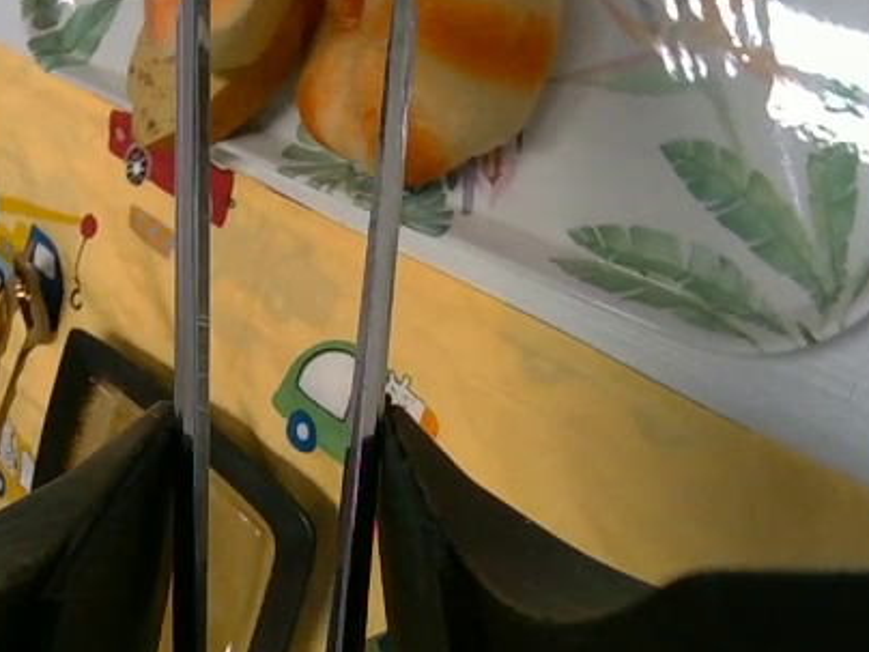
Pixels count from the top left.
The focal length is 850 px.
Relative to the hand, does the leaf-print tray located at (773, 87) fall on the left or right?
right

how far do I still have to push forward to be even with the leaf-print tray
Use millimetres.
123 mm

